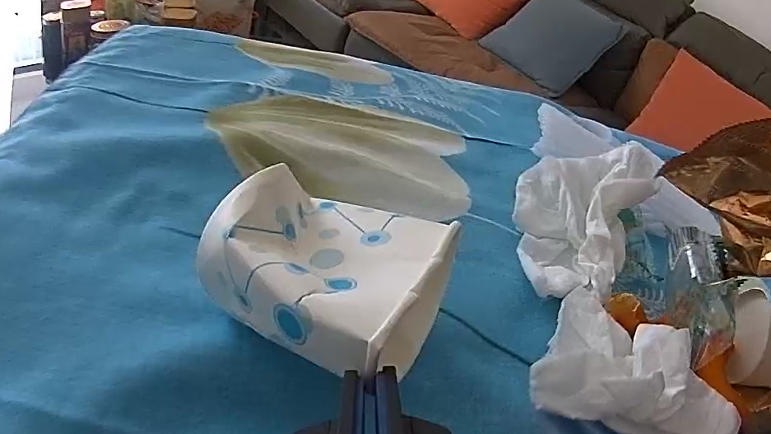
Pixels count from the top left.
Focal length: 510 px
Question: At which pixel can you see a blue tablecloth, and how far away, in mm?
Answer: x=33, y=348, 136 millimeters

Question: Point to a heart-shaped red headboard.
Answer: I don't see any heart-shaped red headboard in this image.

